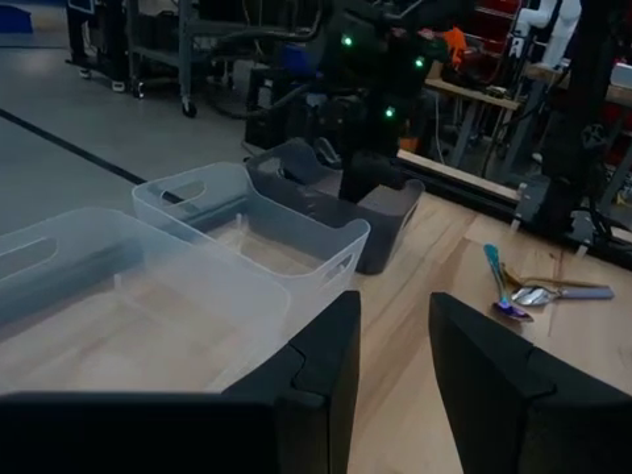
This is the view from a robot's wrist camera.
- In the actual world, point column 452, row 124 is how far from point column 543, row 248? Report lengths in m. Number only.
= 2.73
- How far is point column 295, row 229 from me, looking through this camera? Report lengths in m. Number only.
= 0.50
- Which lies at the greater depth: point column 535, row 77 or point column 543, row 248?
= point column 535, row 77
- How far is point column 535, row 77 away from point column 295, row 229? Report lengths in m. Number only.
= 2.17
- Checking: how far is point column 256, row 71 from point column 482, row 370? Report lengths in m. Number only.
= 3.29
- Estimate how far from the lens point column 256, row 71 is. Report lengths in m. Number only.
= 3.10
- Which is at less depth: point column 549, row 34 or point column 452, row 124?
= point column 549, row 34
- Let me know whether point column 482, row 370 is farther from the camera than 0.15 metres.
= No.
